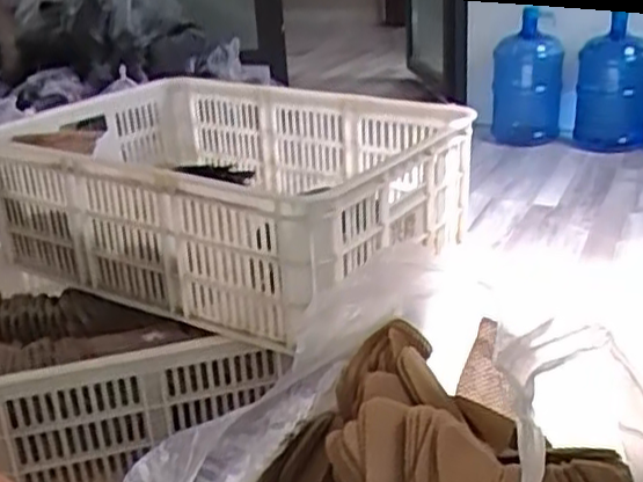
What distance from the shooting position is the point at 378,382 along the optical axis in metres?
0.840

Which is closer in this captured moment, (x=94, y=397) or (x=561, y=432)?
(x=561, y=432)

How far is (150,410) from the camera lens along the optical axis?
1062 millimetres

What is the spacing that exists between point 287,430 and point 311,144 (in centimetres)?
79.3

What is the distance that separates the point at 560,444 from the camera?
80.5 centimetres

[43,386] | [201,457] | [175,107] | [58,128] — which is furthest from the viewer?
[175,107]

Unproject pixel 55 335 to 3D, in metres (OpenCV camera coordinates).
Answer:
(-0.382, 0.135, 1.174)

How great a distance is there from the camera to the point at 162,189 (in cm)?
101.8

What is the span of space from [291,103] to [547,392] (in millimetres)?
882

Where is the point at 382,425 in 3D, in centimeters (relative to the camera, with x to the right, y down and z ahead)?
(5.8, 17.5, 76.4)

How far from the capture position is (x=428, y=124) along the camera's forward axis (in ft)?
4.416

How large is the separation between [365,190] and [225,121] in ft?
2.009

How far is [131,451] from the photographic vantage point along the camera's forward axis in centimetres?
107.9

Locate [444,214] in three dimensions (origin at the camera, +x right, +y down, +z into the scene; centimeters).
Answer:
(18.8, -4.0, 122.9)

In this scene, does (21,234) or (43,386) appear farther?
(21,234)

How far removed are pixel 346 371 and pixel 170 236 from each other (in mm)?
304

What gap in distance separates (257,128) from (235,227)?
0.609 metres

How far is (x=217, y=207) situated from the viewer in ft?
3.186

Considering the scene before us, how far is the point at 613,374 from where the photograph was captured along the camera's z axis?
0.652m

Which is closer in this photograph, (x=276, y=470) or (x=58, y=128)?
(x=276, y=470)

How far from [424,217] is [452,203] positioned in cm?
11.8

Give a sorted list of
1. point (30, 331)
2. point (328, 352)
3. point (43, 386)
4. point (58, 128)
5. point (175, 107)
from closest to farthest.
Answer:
point (328, 352), point (43, 386), point (30, 331), point (58, 128), point (175, 107)

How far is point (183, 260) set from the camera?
1039mm
